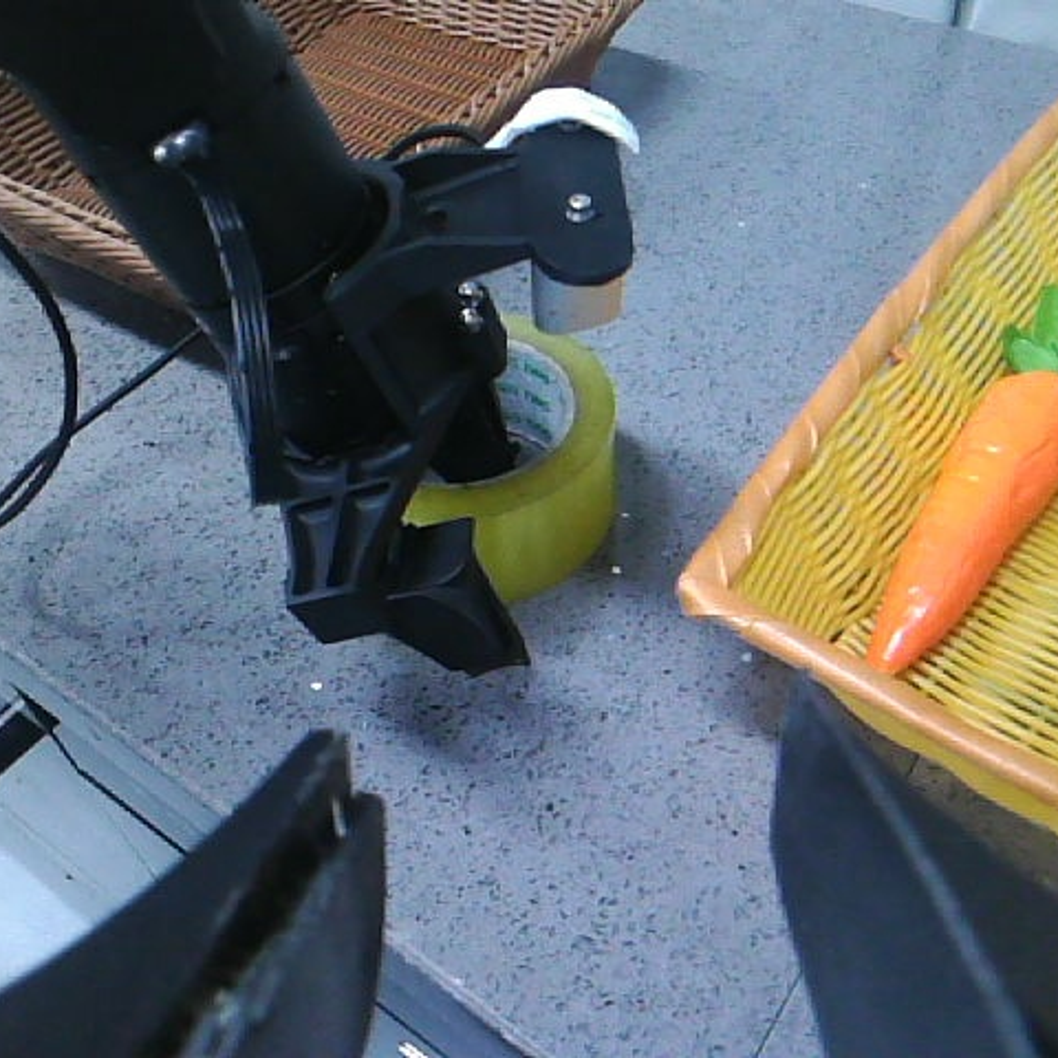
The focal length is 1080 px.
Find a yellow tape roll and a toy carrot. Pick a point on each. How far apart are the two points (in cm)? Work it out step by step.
Yellow tape roll: pixel (543, 516), depth ≈ 36.4 cm
Toy carrot: pixel (1012, 452), depth ≈ 37.1 cm
Offset in the image plane ≈ 16.1 cm
Depth offset = 37.1 - 36.4 = 0.7 cm
Distance = √(offset in the image plane² + depth offset²) = √(16.1² + 0.7²) = 16.1 cm
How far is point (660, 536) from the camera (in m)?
0.41
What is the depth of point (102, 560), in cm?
40.9
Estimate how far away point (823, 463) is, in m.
0.35
